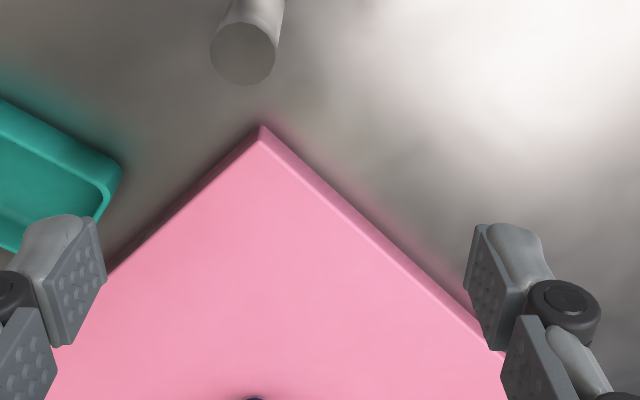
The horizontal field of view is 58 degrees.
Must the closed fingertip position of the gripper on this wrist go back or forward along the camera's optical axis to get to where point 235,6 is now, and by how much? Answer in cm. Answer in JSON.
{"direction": "forward", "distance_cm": 5.7}

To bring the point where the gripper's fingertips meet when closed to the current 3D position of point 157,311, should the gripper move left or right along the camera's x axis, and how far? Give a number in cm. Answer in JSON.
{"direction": "left", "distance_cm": 7.8}

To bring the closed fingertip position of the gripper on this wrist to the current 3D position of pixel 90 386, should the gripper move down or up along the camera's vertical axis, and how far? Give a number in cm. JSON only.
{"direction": "down", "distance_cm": 9.7}

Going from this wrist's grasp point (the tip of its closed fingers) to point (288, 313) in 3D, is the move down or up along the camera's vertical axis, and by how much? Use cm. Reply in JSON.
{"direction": "down", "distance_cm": 4.9}

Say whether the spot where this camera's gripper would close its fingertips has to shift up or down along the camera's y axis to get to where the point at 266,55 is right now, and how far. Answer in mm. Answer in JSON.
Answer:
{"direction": "up", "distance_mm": 55}

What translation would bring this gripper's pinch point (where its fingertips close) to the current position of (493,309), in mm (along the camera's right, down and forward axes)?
(42, 11, -15)

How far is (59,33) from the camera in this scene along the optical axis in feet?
0.786

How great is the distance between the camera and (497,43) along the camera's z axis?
24.4 centimetres

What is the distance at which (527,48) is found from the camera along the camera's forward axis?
0.245 metres

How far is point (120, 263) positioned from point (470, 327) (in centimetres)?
18.6

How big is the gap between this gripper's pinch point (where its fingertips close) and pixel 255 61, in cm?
7.1

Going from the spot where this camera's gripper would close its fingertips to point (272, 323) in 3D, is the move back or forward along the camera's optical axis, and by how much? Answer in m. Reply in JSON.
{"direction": "forward", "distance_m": 0.176}

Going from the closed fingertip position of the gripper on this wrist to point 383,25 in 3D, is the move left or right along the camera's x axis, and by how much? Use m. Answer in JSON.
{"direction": "right", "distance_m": 0.034}

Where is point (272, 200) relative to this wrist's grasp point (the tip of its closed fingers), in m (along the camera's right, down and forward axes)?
(-0.014, -0.011, 0.134)

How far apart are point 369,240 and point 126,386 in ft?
0.560

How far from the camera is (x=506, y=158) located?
0.274 m

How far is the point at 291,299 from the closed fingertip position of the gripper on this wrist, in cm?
17.2

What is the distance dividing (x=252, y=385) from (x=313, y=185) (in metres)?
0.138

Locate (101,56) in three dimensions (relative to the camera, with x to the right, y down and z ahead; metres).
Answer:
(-0.093, -0.061, 0.245)

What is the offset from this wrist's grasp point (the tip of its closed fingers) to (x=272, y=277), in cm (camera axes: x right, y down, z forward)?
(-1.6, 2.8, 15.9)
